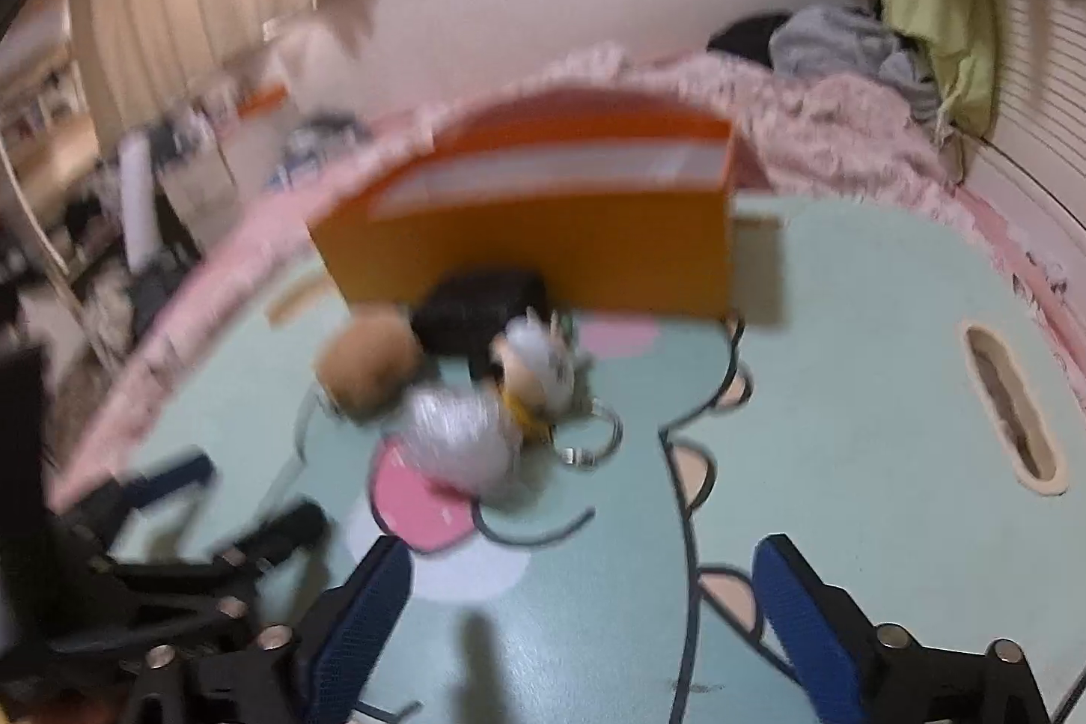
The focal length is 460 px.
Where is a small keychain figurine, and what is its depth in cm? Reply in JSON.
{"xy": [463, 439], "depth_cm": 13.9}
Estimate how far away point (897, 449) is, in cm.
14.0
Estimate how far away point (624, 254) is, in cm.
18.8
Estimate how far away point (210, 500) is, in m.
0.179
